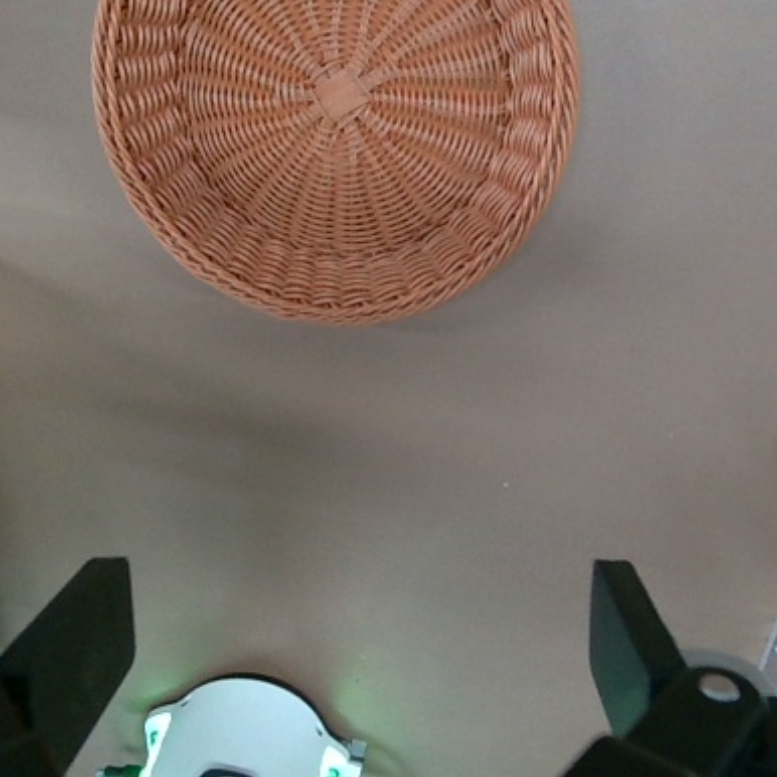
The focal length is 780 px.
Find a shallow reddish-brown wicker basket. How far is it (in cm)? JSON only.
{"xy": [337, 47], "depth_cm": 50.2}
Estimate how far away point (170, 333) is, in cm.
59.2
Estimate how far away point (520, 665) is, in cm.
68.8
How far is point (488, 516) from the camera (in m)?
0.635
